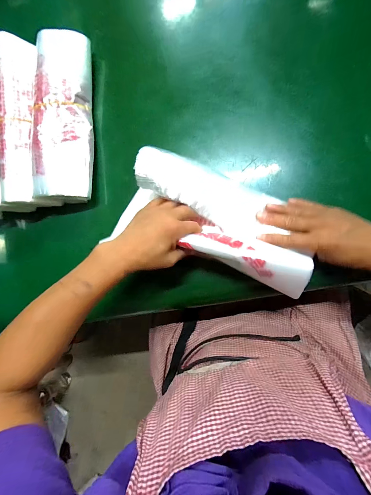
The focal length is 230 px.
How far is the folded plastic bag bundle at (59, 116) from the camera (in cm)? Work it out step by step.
Edges: (65, 29), (65, 202)
Actual span ≈ 30.9 cm
Apparent span = 202 − 29 = 173 px
Depth = focal length × actual span ÷ apparent span = 230 × 30.9 ÷ 173 = 41.1 cm
